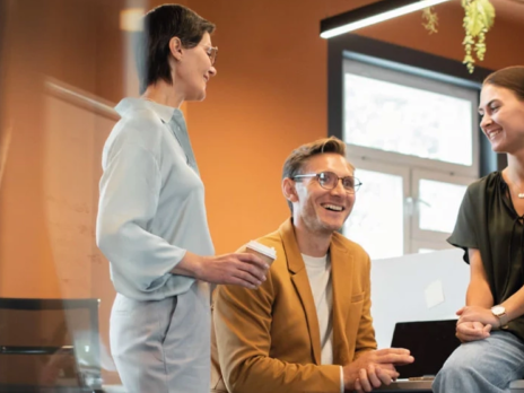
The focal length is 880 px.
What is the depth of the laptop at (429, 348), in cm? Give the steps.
Edge pixels: (390, 345), (459, 345)
Actual size ~ 19.4 cm
Size in the image = 459 - 390 = 69 px
Depth = focal length * actual size / size in the image = 880 * 19.4 / 69 = 247.4 cm
